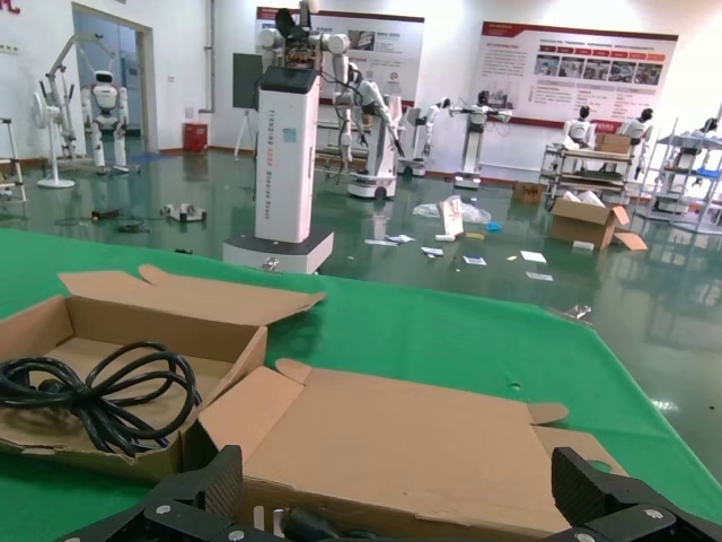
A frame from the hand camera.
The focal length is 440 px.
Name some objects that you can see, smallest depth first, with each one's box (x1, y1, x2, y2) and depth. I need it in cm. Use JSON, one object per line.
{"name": "open cardboard box", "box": [200, 360, 624, 542], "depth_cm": 34.2}
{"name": "coiled black cable", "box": [0, 341, 201, 456], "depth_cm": 40.5}
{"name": "open cardboard box", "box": [0, 265, 324, 480], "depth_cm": 49.5}
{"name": "white humanoid robot", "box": [222, 0, 352, 273], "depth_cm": 265.4}
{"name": "metal utility cart", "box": [0, 117, 27, 202], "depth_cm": 400.2}
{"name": "open cardboard box", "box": [551, 199, 648, 251], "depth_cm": 461.3}
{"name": "white standing fan", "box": [33, 93, 76, 189], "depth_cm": 482.1}
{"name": "white plastic bag", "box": [413, 195, 492, 224], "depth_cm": 505.8}
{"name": "white humanoid robot", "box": [81, 70, 130, 175], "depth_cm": 534.0}
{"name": "metal utility cart", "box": [634, 123, 722, 235], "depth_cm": 555.6}
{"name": "white humanoid robot", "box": [335, 63, 404, 199], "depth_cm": 567.6}
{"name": "white humanoid robot", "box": [617, 108, 653, 181], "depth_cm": 580.4}
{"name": "metal utility cart", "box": [540, 145, 634, 206], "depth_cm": 594.1}
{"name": "white humanoid robot", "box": [552, 106, 596, 172], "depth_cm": 602.6}
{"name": "red and white poster", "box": [473, 21, 678, 131], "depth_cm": 614.7}
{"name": "white humanoid robot", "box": [449, 91, 512, 189], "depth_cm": 633.7}
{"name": "red and white poster", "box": [256, 7, 424, 105], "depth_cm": 640.7}
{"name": "white humanoid robot", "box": [399, 97, 451, 177], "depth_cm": 671.0}
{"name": "red box", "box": [184, 123, 208, 152], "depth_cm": 673.2}

